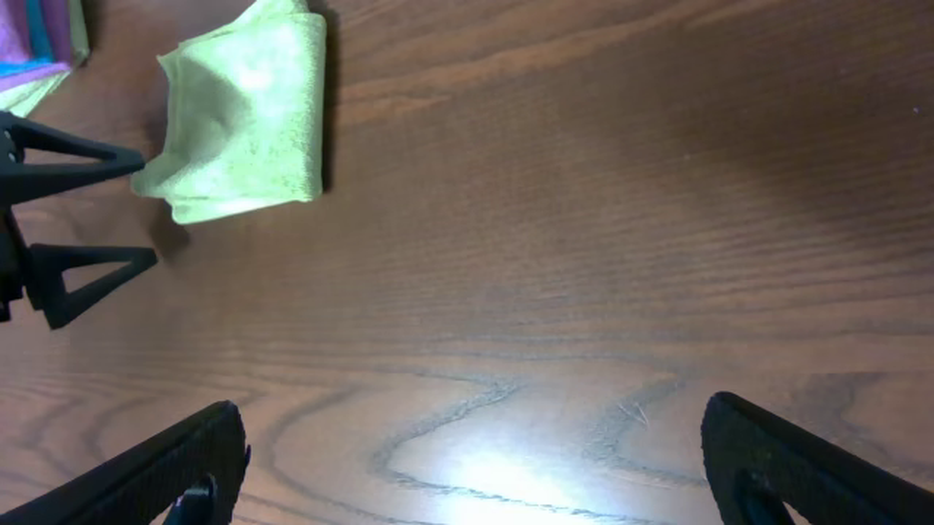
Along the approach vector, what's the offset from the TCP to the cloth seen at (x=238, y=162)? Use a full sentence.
In the gripper's forward direction, the gap from the tips to the cloth seen at (x=238, y=162) measures 26.1 centimetres.
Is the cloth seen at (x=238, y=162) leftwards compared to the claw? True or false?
true
